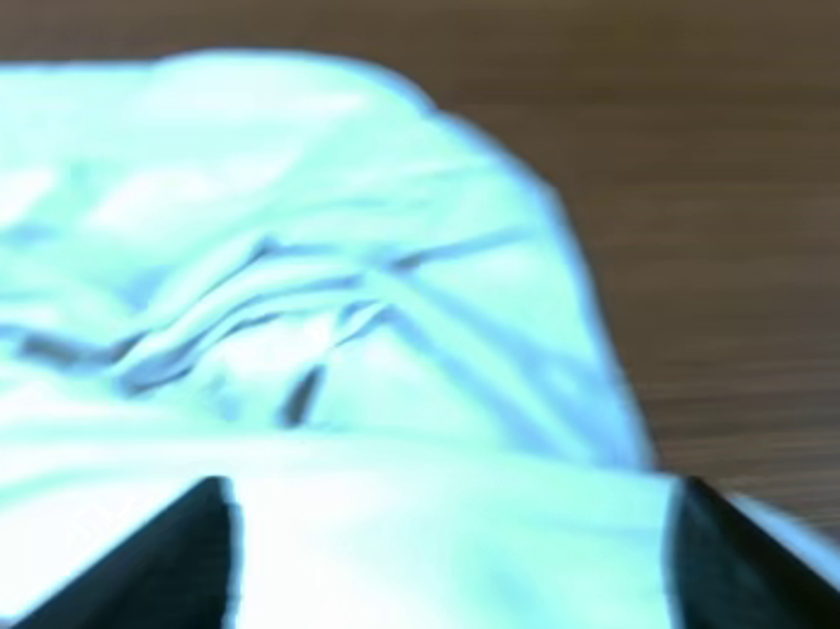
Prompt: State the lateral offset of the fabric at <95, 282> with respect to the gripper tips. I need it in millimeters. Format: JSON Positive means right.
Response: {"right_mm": -120}

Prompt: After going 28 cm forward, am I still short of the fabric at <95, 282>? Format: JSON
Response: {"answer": false}

